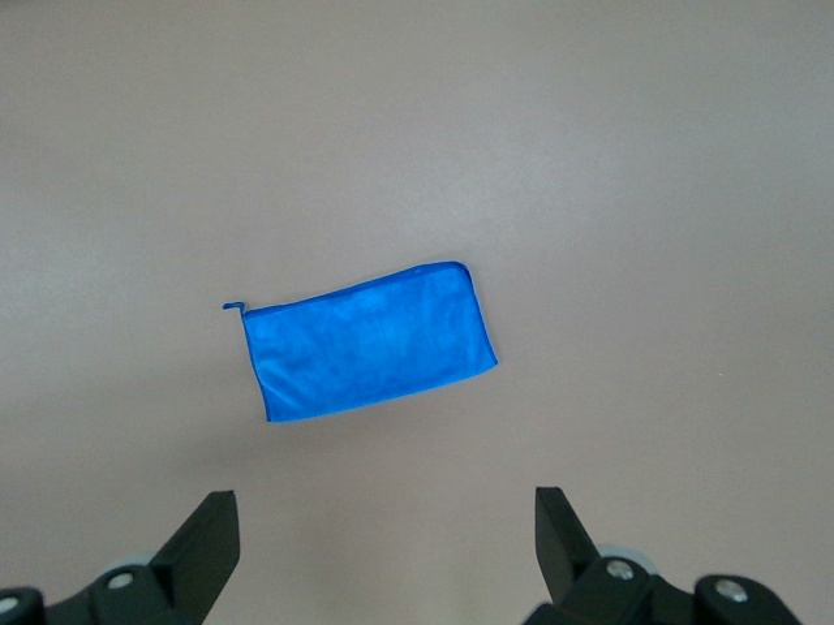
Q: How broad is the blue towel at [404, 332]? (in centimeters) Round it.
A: I'd say 15 cm.
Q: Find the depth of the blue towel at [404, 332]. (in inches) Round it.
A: Estimated at 25 in.
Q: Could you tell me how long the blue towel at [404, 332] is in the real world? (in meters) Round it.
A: Somewhere around 0.30 m.
